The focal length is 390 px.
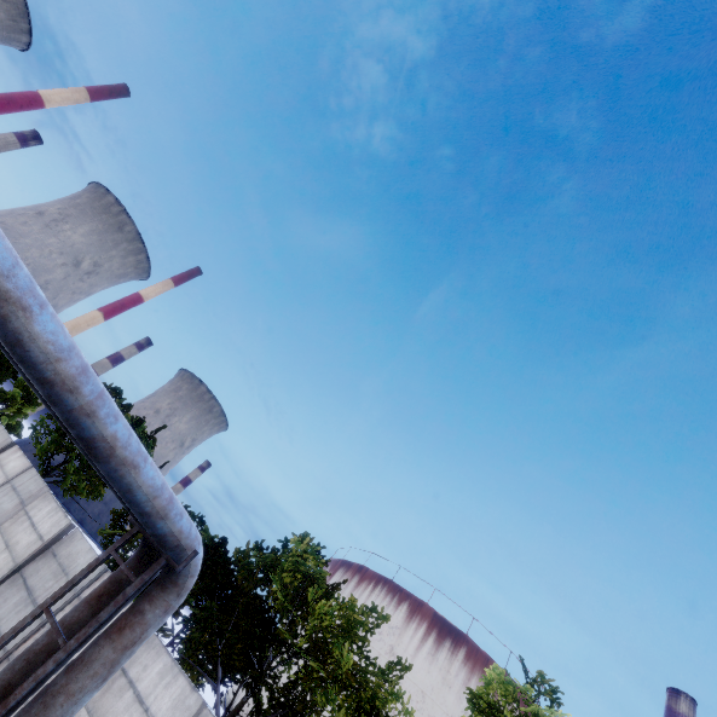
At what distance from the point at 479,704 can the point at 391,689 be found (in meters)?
2.91

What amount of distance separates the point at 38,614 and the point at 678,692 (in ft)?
250

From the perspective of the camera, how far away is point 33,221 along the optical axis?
77440 millimetres

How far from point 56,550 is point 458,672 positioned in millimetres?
68778

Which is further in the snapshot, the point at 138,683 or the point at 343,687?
the point at 343,687

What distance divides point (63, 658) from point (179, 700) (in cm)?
567

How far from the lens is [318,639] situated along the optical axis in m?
11.6

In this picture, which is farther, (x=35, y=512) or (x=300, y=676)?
(x=35, y=512)

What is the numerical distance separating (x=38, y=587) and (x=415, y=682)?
66.1 meters

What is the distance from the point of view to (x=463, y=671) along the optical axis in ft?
201

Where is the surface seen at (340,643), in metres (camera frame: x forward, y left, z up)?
(11.99, 0.58, -8.76)

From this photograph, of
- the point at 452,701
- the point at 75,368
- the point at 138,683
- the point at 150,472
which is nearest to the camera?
the point at 75,368

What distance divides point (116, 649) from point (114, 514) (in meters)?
16.5

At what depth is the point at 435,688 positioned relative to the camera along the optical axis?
59.3m

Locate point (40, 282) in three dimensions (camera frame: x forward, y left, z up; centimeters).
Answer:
(7719, 6492, 1560)

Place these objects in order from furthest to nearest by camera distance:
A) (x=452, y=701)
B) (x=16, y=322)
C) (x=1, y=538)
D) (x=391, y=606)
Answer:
(x=391, y=606), (x=452, y=701), (x=1, y=538), (x=16, y=322)

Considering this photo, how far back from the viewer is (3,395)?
2506cm

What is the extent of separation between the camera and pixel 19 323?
393cm

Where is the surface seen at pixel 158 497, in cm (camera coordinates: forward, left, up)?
(559, 292, -202)

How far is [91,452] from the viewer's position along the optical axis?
4.88 m

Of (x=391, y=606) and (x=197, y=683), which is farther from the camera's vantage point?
(x=391, y=606)

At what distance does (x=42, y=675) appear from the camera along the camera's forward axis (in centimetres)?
497

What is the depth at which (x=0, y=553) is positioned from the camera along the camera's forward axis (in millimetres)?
13444
